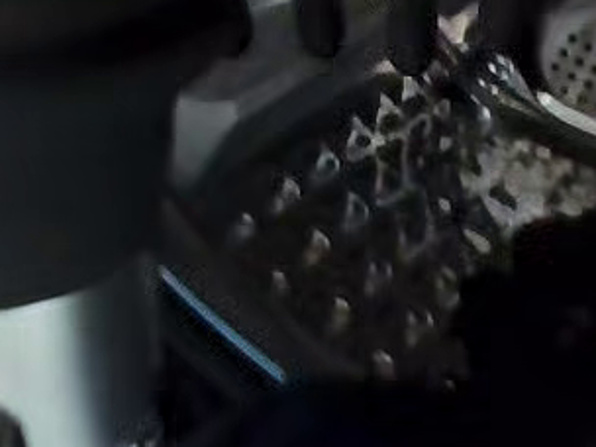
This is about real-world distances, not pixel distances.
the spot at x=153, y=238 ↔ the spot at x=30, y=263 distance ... 1.5 centimetres
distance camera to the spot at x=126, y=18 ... 5.8 centimetres
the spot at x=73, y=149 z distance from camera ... 6.3 centimetres
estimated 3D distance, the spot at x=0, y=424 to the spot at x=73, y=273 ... 2.6 centimetres
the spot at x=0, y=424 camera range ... 8.3 centimetres
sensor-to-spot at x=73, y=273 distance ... 7.3 centimetres
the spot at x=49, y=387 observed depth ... 8.1 centimetres
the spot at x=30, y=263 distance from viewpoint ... 7.0 centimetres
